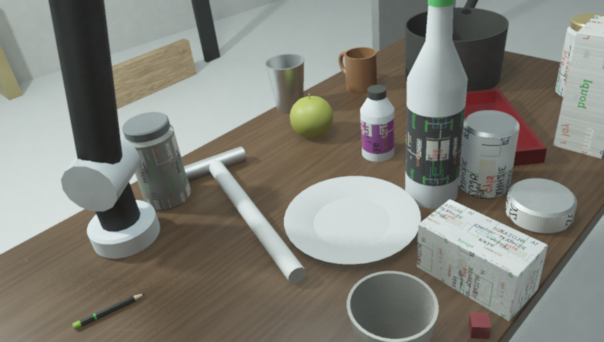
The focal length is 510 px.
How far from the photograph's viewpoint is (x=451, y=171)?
71.0 cm

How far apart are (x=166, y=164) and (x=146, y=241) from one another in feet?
0.380

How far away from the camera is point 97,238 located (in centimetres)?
70.7

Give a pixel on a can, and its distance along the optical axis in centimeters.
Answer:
(488, 153), 70.0 centimeters

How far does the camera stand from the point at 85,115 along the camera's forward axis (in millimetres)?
608

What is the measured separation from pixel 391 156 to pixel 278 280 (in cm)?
31.7

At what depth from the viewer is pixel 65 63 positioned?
0.572m

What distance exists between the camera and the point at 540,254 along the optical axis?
55.5 centimetres

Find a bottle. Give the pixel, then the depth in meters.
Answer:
(377, 125), 0.815 meters

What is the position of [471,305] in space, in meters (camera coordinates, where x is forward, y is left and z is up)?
(0.593, -0.197, -0.155)

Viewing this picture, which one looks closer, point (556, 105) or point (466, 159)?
point (466, 159)

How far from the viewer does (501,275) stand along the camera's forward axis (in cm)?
54.5

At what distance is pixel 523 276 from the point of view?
0.542 meters

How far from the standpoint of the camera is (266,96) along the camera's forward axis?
261.1 cm

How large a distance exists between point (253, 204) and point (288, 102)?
1.039ft

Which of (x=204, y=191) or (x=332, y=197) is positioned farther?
(x=204, y=191)

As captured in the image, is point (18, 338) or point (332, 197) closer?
point (18, 338)

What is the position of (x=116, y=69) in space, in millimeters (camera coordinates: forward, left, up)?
(2584, 937, 512)

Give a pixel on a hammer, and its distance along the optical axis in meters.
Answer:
[248, 209], 0.743 meters

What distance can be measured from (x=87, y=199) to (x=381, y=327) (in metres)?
0.406

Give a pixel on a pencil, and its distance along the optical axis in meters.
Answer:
(106, 311), 0.632 meters
